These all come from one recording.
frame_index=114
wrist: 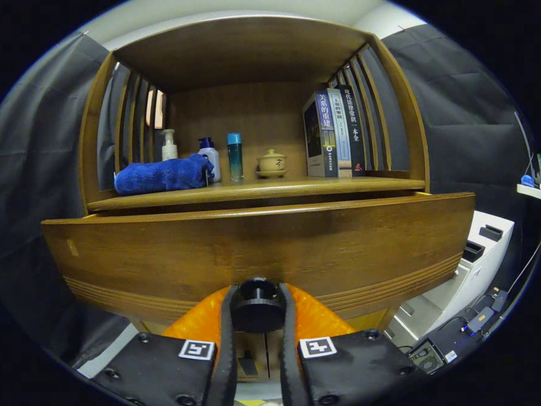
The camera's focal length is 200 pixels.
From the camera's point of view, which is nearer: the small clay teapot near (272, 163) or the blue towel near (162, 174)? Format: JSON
{"value": "blue towel"}

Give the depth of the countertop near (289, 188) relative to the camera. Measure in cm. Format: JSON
{"value_cm": 23.0}

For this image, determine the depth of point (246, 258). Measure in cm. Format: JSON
{"value_cm": 15.0}

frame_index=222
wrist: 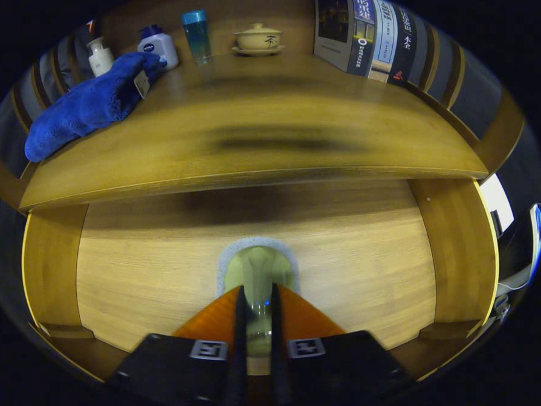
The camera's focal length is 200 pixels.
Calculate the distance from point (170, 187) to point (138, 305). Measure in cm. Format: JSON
{"value_cm": 18.3}

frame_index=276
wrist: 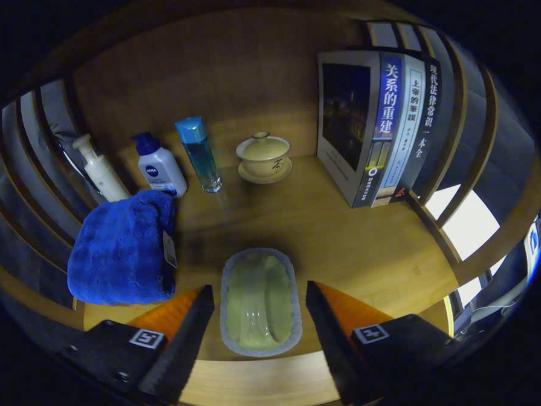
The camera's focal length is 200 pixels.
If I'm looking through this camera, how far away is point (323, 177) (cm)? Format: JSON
{"value_cm": 32.8}

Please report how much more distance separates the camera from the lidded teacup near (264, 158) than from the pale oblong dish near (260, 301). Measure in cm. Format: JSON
{"value_cm": 13.4}

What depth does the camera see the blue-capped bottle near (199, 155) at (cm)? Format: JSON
{"value_cm": 25.9}

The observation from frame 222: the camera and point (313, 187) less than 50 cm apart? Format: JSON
{"value": true}

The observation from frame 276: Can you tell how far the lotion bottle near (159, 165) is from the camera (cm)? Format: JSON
{"value_cm": 25.5}

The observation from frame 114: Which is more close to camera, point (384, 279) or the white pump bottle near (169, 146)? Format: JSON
{"value": "point (384, 279)"}

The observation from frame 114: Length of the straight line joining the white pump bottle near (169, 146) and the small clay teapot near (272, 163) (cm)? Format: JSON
{"value_cm": 28.3}

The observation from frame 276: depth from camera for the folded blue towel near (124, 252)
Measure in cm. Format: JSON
{"value_cm": 16.7}

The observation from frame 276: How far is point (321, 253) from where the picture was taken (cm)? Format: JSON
{"value_cm": 22.2}

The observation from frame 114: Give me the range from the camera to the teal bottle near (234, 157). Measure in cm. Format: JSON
{"value_cm": 49.4}

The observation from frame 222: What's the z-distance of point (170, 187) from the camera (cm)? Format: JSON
{"value_cm": 9.9}

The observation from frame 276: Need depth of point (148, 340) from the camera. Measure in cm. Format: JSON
{"value_cm": 5.1}

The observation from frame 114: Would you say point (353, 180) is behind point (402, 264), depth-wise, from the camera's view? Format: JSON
{"value": true}

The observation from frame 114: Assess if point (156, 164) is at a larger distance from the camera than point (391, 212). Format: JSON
{"value": true}

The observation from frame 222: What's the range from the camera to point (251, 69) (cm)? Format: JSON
{"value_cm": 19.1}

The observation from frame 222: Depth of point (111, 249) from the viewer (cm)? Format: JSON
{"value_cm": 19.0}

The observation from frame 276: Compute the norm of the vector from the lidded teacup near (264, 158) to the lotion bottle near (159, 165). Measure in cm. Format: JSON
{"value_cm": 15.5}

